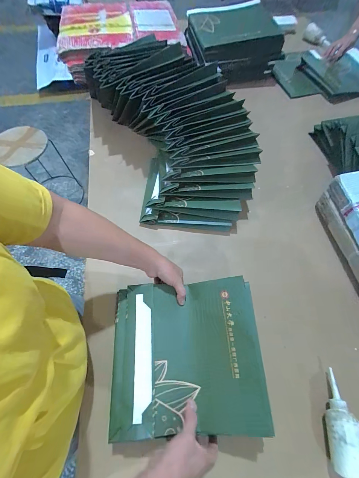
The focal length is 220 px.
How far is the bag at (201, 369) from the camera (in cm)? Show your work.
Opposite edges: (205, 281), (205, 435)
Real size ≈ 30.7 cm
Apparent size = 435 - 281 = 154 px
Distance from the camera = focal length * real size / apparent size = 220 * 30.7 / 154 = 43.9 cm
